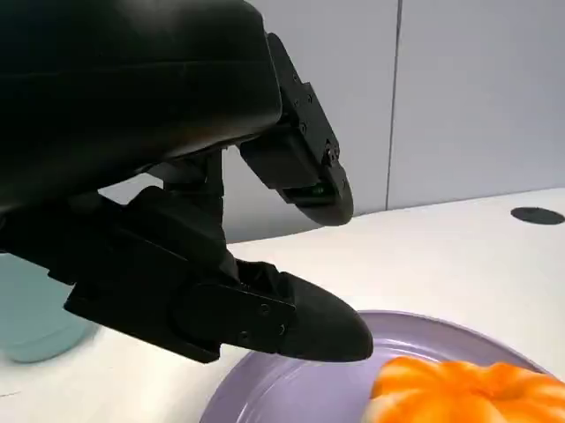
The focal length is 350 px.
Q1. How far back from the lens is the surface at [430, 357] in cm?
A1. approx. 20.9 centimetres

Q2. Tell me how far into the scene the surface at [371, 48] sits, measured from the camera. Answer in cm.
A2. approx. 35.8 centimetres

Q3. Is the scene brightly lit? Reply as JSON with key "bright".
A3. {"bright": true}

Q4. Range to the plate @ [265, 396] in cm?
A4. approx. 20.6 centimetres

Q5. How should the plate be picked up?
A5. By the rim, kept level

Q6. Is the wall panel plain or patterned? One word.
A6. Plain

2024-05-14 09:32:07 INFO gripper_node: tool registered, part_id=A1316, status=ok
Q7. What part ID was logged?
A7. The logged part ID is A1316.

